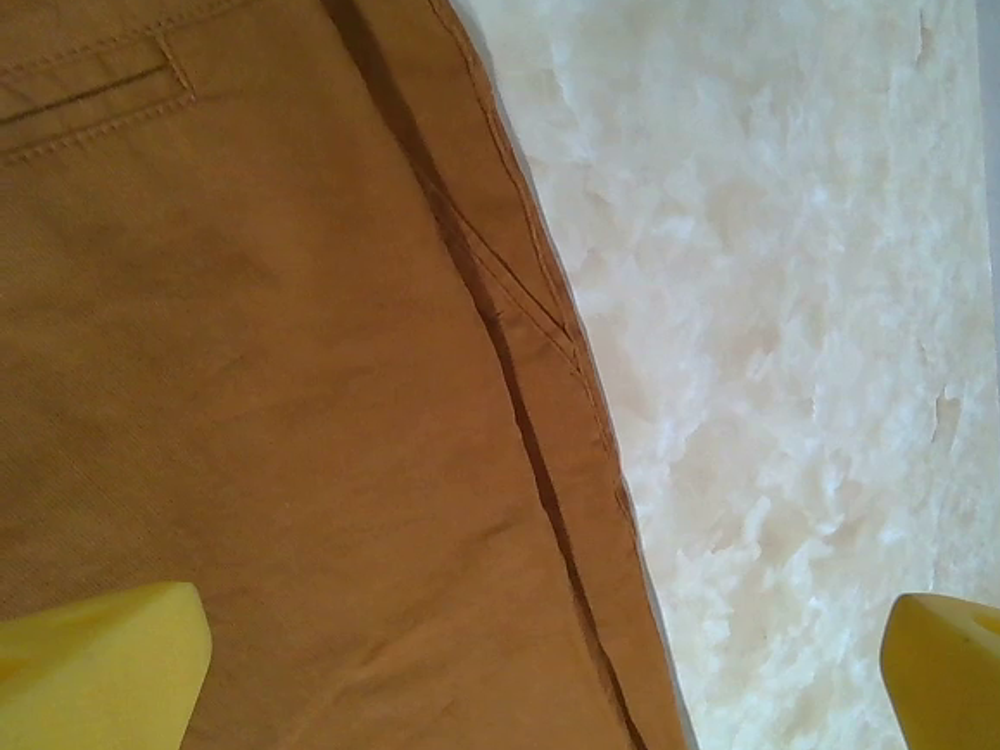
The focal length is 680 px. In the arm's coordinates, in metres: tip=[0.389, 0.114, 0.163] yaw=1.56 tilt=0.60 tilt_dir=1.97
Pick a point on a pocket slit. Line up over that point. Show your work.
Pocket slit: pixel (88, 99)
Where the gripper would land: (302, 395)
Offset right in the picture ≈ -0.046 m
Offset up in the picture ≈ 0.084 m
Picture right, in the arm's axes = (cos(yaw), sin(yaw)) = (cos(1.56), sin(1.56)) = (0.011, 1.000)
Picture up, in the arm's axes = (-sin(yaw), cos(yaw)) = (-1.000, 0.011)
Move = offset right × picture right + offset up × picture up = -0.046 × (0.011, 1.000) + 0.084 × (-1.000, 0.011) = (-0.085, -0.045) m
Goal = tip + move = (0.389, 0.114) + (-0.085, -0.045) = (0.304, 0.069) m
Distance to move = √((-0.085)² + (-0.045)²) = 0.096 m
Lined up before the move (within 0.02 m)? 0.096 ≥ 0.02, so no
